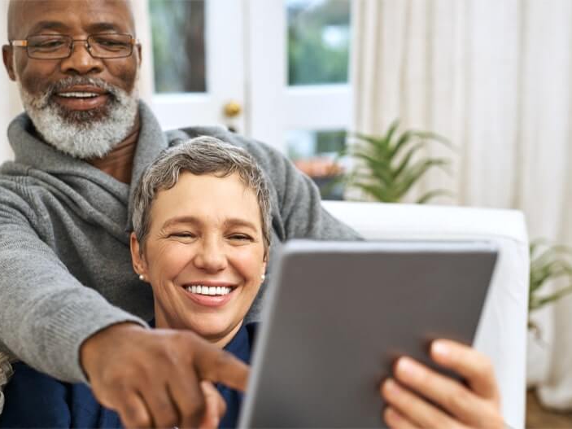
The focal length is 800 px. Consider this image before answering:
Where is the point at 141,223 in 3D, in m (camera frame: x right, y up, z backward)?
(-0.24, -0.01, -1.32)

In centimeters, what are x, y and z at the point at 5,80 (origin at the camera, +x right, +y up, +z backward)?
(-79, 38, -222)

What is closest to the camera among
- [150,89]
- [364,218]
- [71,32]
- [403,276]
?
[403,276]

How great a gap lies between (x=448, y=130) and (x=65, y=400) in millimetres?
1798

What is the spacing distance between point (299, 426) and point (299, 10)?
2.27 meters

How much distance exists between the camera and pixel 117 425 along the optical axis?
1.17m

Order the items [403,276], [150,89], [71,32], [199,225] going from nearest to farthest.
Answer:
[403,276] < [199,225] < [71,32] < [150,89]

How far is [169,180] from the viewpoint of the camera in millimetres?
1271

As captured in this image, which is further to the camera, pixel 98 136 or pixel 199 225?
pixel 98 136

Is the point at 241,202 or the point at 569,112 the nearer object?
the point at 241,202

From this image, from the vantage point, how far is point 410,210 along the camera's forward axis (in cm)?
177

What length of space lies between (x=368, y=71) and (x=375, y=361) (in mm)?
1968

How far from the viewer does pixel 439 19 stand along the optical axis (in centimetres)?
259

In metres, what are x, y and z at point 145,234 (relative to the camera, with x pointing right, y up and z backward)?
(-0.23, -0.03, -1.31)

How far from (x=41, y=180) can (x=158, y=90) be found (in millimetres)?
1343

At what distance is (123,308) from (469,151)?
1551mm

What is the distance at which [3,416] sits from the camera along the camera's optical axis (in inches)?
44.6

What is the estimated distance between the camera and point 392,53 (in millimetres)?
2624

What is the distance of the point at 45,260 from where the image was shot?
108 cm

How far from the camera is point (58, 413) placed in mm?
1119

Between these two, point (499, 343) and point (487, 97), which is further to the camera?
point (487, 97)

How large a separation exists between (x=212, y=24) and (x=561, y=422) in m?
1.76

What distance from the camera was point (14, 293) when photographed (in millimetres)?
984
